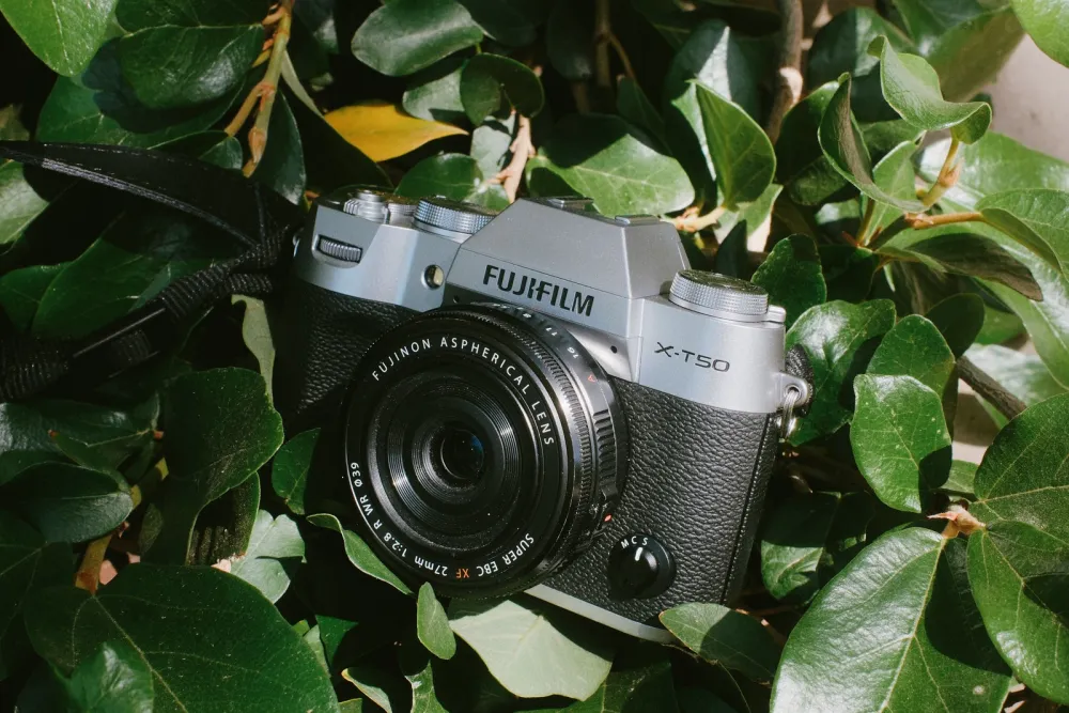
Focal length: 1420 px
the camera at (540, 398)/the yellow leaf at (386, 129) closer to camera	The camera.
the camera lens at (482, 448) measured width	61mm.
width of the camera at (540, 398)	115mm.
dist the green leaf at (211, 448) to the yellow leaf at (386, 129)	102mm.
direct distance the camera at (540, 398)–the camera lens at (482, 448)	25mm.
